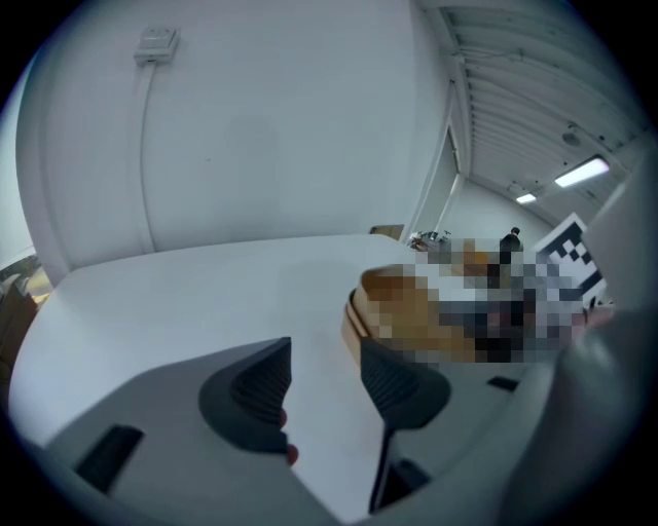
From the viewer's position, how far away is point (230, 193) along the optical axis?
14.58 inches

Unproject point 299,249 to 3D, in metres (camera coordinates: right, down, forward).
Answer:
(-0.077, -0.038, 0.429)

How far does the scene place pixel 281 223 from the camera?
533 mm

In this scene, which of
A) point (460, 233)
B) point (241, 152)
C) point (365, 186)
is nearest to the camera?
point (241, 152)

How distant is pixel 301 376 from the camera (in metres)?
0.161

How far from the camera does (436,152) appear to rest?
113.0cm

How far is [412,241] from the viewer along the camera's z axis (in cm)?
219.5

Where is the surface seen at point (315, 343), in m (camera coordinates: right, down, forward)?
(-0.017, 0.114, 0.202)

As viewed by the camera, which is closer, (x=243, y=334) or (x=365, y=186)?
(x=243, y=334)

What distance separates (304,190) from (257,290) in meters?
0.408

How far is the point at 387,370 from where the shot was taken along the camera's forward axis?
0.217ft

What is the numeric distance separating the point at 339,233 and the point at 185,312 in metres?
0.707

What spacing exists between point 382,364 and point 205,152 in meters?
0.501

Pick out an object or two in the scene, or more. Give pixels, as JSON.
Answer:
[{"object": "containers", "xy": [396, 307]}]

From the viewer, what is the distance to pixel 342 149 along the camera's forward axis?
1.747ft

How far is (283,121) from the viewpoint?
1.139 ft

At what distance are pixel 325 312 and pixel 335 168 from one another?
55.2cm

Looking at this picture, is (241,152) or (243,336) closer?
(243,336)
